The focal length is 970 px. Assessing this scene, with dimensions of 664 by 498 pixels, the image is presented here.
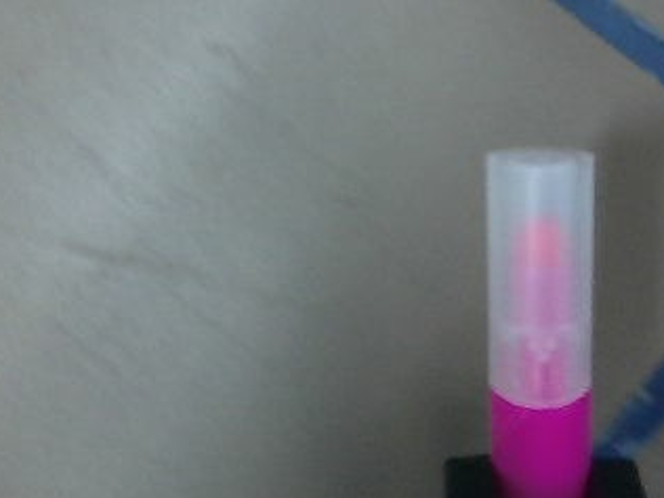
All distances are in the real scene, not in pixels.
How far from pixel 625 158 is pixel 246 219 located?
0.269 feet

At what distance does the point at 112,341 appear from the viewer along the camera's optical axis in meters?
0.23

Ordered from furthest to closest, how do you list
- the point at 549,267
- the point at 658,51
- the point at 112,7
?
1. the point at 112,7
2. the point at 658,51
3. the point at 549,267

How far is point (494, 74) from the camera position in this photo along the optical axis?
197 millimetres

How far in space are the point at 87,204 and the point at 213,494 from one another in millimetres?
71

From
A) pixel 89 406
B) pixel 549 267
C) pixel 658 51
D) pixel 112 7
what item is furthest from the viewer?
pixel 89 406

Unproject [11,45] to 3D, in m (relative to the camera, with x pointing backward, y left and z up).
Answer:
(-0.218, 0.068, 0.044)

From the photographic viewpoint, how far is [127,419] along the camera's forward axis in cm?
23.2

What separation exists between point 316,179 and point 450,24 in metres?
0.04

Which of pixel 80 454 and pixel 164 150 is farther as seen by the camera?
pixel 80 454

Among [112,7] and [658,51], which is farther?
[112,7]

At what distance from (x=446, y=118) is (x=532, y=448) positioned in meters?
0.08

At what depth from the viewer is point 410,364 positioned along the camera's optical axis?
0.704 feet

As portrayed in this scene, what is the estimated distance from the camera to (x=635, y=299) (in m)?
0.20

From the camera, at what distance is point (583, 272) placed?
0.15 m

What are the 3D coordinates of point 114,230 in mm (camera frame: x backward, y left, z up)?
(-222, 47, 4)

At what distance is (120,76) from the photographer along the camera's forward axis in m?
0.21

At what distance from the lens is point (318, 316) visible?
0.22 meters

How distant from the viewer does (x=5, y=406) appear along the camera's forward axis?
0.24m

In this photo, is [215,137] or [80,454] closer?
[215,137]

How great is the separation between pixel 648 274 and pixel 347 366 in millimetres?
68

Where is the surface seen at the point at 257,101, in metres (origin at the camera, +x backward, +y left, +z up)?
(-0.209, 0.016, 0.031)
